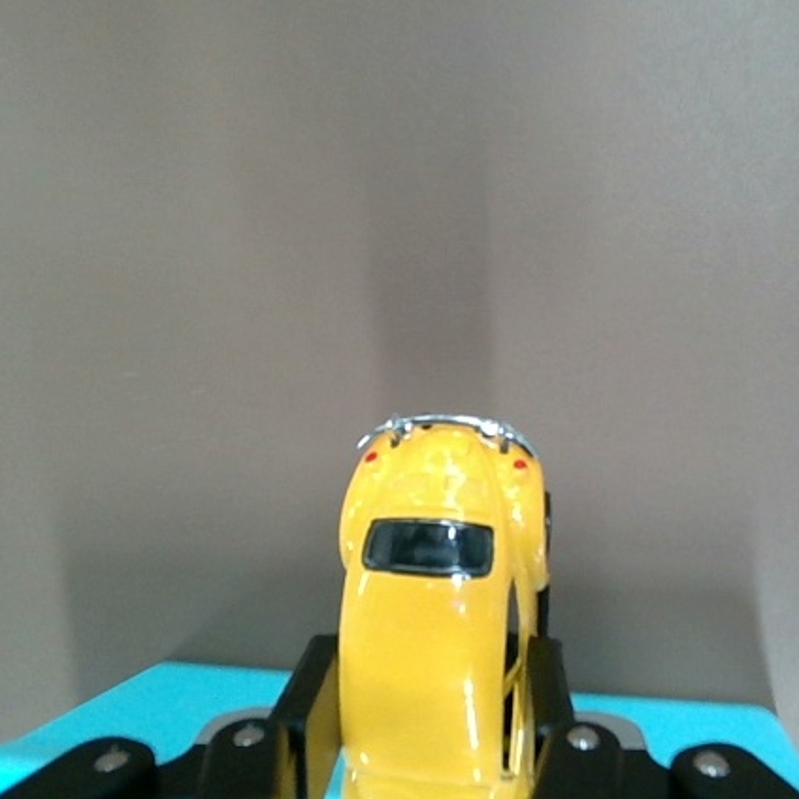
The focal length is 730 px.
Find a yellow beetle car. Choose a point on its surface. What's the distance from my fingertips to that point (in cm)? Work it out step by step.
Where the fingertips would meet: at (438, 681), depth ≈ 16.4 cm
Yellow beetle car: at (447, 502), depth ≈ 15.0 cm
Forward = object depth - fingertip depth = 15.0 - 16.4 = -1.4 cm
Right of the fingertips ≈ 0.3 cm
Down from the fingertips ≈ -4.2 cm
Total distance = √(forward² + right² + down²) = √((-1.4)² + 0.3² + (-4.2)²) = 4.4 cm
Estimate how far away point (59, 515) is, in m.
0.361
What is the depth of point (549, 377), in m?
0.310
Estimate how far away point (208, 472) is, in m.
0.343
